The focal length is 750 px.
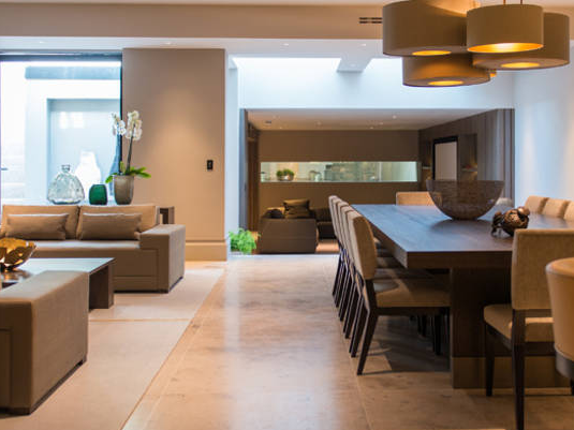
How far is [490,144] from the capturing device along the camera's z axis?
11867mm

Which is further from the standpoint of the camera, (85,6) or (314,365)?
(85,6)

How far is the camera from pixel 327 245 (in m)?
12.5

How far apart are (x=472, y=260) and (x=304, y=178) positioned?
14078 millimetres

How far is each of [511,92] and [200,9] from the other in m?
5.16

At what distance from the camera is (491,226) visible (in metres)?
4.24

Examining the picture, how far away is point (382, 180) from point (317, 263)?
823 cm

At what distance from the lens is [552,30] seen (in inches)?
172

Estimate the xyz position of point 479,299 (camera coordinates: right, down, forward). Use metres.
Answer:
(0.95, 0.42, 3.64)

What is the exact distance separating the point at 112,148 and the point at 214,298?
14.2 ft

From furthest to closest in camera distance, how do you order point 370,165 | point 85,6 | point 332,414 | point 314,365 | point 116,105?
point 370,165, point 116,105, point 85,6, point 314,365, point 332,414

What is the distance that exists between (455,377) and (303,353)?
111 centimetres

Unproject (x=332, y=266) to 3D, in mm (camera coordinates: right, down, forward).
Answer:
(547, 617, 9014)

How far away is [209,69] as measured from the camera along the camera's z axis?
9.26 metres

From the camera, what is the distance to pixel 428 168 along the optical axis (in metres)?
16.5

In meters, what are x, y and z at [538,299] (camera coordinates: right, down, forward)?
(1.03, 0.35, 3.03)

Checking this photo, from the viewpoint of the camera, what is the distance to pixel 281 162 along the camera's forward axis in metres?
17.5

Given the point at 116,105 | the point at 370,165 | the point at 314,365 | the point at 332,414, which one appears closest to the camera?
the point at 332,414

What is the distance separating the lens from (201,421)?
327cm

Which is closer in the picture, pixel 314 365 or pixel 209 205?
pixel 314 365

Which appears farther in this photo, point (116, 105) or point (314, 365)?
point (116, 105)

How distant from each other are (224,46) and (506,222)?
19.5ft

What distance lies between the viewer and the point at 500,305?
345 cm
